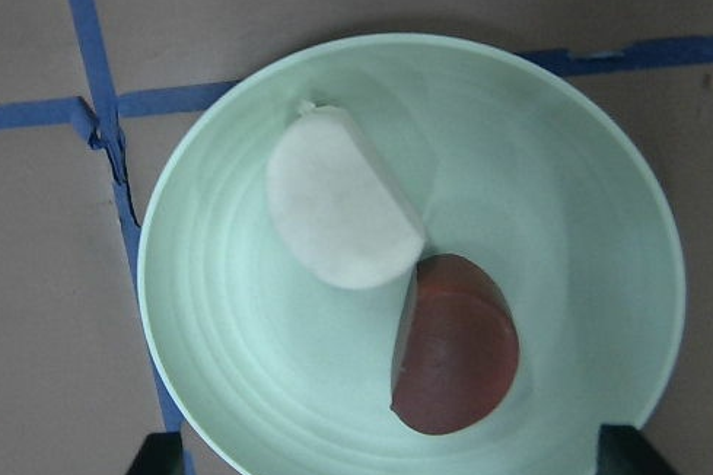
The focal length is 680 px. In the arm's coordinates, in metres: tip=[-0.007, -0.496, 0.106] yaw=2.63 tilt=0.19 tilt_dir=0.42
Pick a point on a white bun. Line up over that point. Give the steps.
White bun: pixel (340, 214)
Spot straight below the gripper: (397, 277)
Error right in the picture ≈ -0.020 m
Error up in the picture ≈ 0.034 m
Picture right, in the arm's axes = (cos(yaw), sin(yaw)) = (cos(2.63), sin(2.63)) = (-0.872, 0.490)
Picture up, in the arm's axes = (-sin(yaw), cos(yaw)) = (-0.490, -0.872)
Move = error right × picture right + error up × picture up = -0.020 × (-0.872, 0.490) + 0.034 × (-0.490, -0.872) = (0.001, -0.039) m
Target = tip + move = (-0.007, -0.496) + (0.001, -0.039) = (-0.006, -0.535) m
Length of the move = √(0.001² + (-0.039)²) = 0.039 m
Lined up before the move (within 0.02 m)? 0.039 ≥ 0.02, so no
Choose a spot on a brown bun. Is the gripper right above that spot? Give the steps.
Brown bun: pixel (455, 343)
Spot straight below the gripper: (397, 277)
Error right in the picture ≈ 0.020 m
Error up in the picture ≈ -0.009 m
Picture right, in the arm's axes = (cos(yaw), sin(yaw)) = (cos(2.63), sin(2.63)) = (-0.872, 0.490)
Picture up, in the arm's axes = (-sin(yaw), cos(yaw)) = (-0.490, -0.872)
Move = error right × picture right + error up × picture up = 0.020 × (-0.872, 0.490) + (-0.009) × (-0.490, -0.872) = (-0.013, 0.018) m
Target = tip + move = (-0.007, -0.496) + (-0.013, 0.018) = (-0.020, -0.478) m
Length of the move = √((-0.013)² + 0.018²) = 0.022 m
Lined up (within 0.02 m)? 0.022 ≥ 0.02, so no
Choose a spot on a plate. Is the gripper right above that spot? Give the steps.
Plate: pixel (563, 217)
Spot straight below the gripper: (397, 277)
Error right in the picture ≈ 0.061 m
Error up in the picture ≈ 0.026 m
Picture right, in the arm's axes = (cos(yaw), sin(yaw)) = (cos(2.63), sin(2.63)) = (-0.872, 0.490)
Picture up, in the arm's axes = (-sin(yaw), cos(yaw)) = (-0.490, -0.872)
Move = error right × picture right + error up × picture up = 0.061 × (-0.872, 0.490) + 0.026 × (-0.490, -0.872) = (-0.066, 0.007) m
Target = tip + move = (-0.007, -0.496) + (-0.066, 0.007) = (-0.073, -0.489) m
Length of the move = √((-0.066)² + 0.007²) = 0.066 m
Lined up (within 0.02 m)? 0.066 ≥ 0.02, so no
